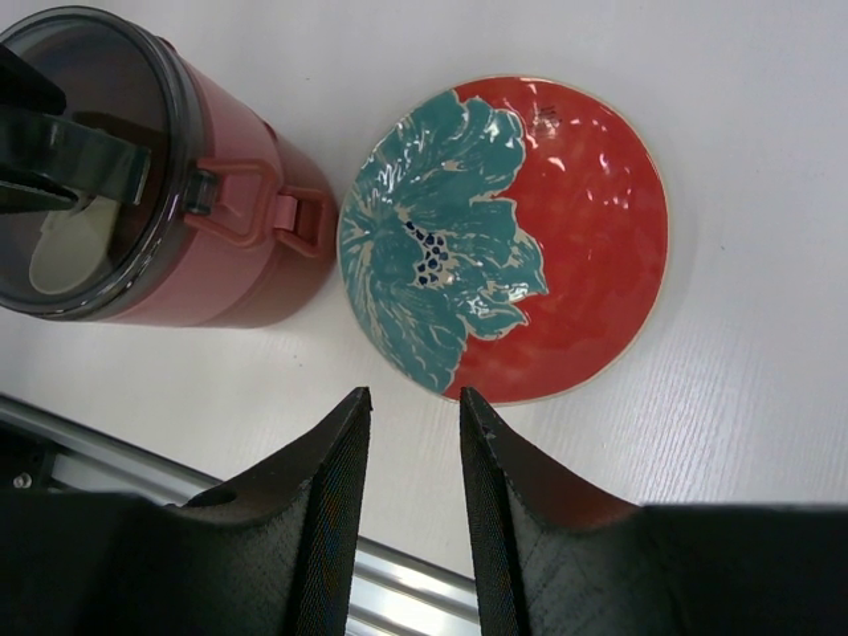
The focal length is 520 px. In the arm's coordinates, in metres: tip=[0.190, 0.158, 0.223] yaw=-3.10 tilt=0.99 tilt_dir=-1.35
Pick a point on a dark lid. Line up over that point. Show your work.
Dark lid: at (74, 264)
Going straight down, the gripper lands at: (492, 382)
Error right in the image ≈ -0.167 m
Error up in the image ≈ 0.053 m
Image right, in the arm's axes = (cos(yaw), sin(yaw)) = (cos(-3.10), sin(-3.10)) = (-0.999, -0.042)
Image up, in the arm's axes = (-sin(yaw), cos(yaw)) = (0.042, -0.999)
Move = error right * image right + error up * image up = -0.167 * (-0.999, -0.042) + 0.053 * (0.042, -0.999) = (0.169, -0.046) m
Goal = tip + move = (0.190, 0.158) + (0.169, -0.046) = (0.359, 0.112) m
Distance to move = sqrt(0.169^2 + (-0.046)^2) = 0.175 m
Already lined up (within 0.02 m)? 0.175 >= 0.02, so no
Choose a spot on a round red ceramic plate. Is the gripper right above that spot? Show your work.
Round red ceramic plate: at (505, 225)
Going straight down, the gripper lands at: (492, 382)
Error right in the image ≈ 0.009 m
Error up in the image ≈ 0.104 m
Image right, in the arm's axes = (cos(yaw), sin(yaw)) = (cos(-3.10), sin(-3.10)) = (-0.999, -0.042)
Image up, in the arm's axes = (-sin(yaw), cos(yaw)) = (0.042, -0.999)
Move = error right * image right + error up * image up = 0.009 * (-0.999, -0.042) + 0.104 * (0.042, -0.999) = (-0.005, -0.104) m
Goal = tip + move = (0.190, 0.158) + (-0.005, -0.104) = (0.185, 0.054) m
Distance to move = sqrt((-0.005)^2 + (-0.104)^2) = 0.104 m
Lined up (within 0.02 m)? 0.104 >= 0.02, so no
